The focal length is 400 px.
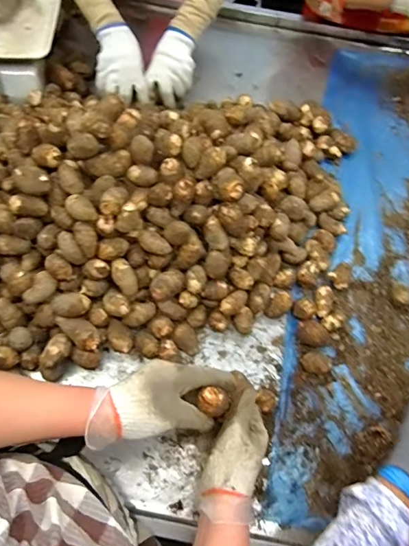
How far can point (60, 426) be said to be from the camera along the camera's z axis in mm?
405

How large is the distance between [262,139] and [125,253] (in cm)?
32.7

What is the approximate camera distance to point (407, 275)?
0.709 m

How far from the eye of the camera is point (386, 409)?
0.609m

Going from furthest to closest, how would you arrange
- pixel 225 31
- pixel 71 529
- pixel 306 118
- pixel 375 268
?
pixel 225 31 → pixel 306 118 → pixel 375 268 → pixel 71 529

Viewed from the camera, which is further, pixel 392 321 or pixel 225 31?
pixel 225 31

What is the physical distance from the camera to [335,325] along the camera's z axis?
2.097 ft

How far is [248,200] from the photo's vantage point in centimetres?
64.6

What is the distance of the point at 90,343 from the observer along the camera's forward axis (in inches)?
23.46

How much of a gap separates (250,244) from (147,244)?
16.3cm

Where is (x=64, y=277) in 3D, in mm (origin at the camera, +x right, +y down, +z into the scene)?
(-211, 7, 611)

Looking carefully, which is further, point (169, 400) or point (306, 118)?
point (306, 118)

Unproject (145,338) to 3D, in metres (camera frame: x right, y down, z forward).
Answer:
(-0.091, 0.102, 0.627)

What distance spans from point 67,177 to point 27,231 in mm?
101

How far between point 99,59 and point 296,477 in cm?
81.4

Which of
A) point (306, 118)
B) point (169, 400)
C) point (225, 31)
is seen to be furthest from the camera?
point (225, 31)

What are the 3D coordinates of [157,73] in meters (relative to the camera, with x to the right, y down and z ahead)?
(-0.094, -0.399, 0.813)

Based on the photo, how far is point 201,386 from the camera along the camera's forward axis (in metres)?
0.457

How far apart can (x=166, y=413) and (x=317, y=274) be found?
37.3 centimetres

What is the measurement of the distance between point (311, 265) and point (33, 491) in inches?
20.00

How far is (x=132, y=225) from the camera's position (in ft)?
2.014

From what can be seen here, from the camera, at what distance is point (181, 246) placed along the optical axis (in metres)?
0.618

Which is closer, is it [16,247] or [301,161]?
[16,247]
